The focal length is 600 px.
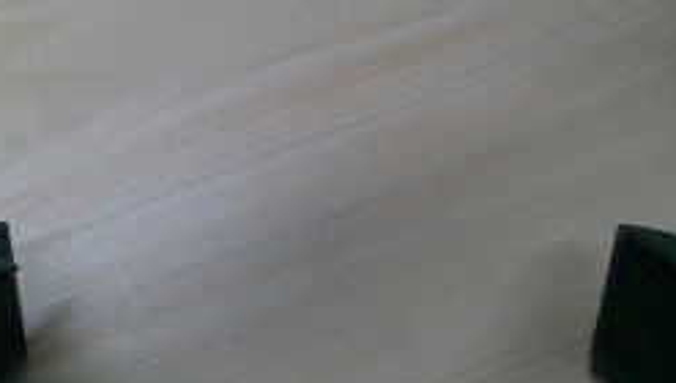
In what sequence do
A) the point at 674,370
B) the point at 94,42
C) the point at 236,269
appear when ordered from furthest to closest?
1. the point at 94,42
2. the point at 236,269
3. the point at 674,370

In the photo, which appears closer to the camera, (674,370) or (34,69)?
(674,370)

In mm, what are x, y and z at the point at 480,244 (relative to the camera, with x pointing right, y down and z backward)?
(25, 10, -112)

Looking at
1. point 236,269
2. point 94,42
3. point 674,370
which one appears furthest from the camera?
point 94,42

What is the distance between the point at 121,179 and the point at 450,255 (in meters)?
0.06

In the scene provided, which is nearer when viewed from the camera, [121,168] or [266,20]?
[121,168]

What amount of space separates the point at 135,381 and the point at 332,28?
8.4 centimetres

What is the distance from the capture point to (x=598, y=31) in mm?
140

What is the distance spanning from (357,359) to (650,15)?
10.5 cm

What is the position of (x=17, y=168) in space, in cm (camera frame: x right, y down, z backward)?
(-6.2, -0.5, -10.8)

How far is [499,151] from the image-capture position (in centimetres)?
12.2

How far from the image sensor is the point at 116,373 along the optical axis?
9.2 centimetres

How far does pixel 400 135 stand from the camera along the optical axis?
121 mm

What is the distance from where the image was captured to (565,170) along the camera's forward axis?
0.399 ft

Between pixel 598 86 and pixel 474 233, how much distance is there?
0.05 metres

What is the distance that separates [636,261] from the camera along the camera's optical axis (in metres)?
0.08

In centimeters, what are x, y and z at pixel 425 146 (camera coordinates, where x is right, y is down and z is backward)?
(1.7, -0.9, -12.1)

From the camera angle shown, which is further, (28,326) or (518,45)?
(518,45)

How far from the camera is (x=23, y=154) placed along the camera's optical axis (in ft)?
0.36

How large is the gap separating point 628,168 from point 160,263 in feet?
0.30

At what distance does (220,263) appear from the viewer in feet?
0.34

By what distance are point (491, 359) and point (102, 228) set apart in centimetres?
7.1

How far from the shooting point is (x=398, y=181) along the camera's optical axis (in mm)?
116
